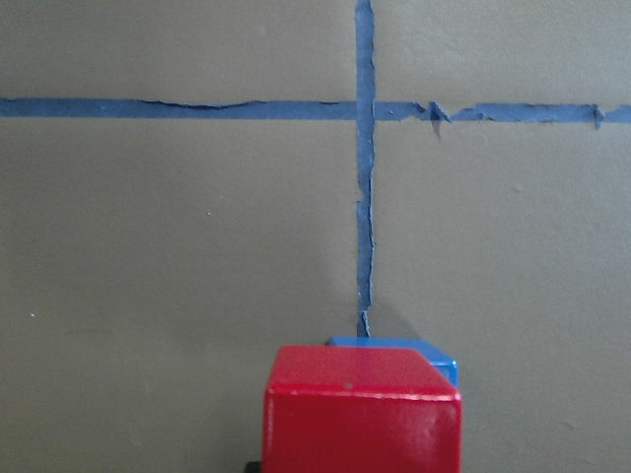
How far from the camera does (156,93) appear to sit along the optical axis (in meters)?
0.239

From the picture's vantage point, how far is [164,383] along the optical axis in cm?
23.5

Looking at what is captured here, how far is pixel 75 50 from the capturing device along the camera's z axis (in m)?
0.237

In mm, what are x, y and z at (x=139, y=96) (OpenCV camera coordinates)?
(-92, -74, 238)

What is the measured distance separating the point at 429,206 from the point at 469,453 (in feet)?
0.433

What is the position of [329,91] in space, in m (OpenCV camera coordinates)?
(0.008, -0.078, 0.242)

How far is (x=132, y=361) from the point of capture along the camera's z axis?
0.235 meters

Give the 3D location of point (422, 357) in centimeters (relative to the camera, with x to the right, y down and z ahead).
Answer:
(3.9, 4.3, 16.7)

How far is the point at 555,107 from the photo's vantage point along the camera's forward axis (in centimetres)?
24.6

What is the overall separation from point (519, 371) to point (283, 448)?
0.528 ft

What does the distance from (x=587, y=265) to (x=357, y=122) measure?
0.145 metres

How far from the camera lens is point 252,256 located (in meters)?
0.239

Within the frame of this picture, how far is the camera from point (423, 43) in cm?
24.4

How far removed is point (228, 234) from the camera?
0.239 m

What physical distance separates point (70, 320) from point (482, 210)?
222mm

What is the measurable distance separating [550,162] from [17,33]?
289 mm

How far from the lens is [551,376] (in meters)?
0.243

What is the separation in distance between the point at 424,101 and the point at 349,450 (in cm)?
18.1
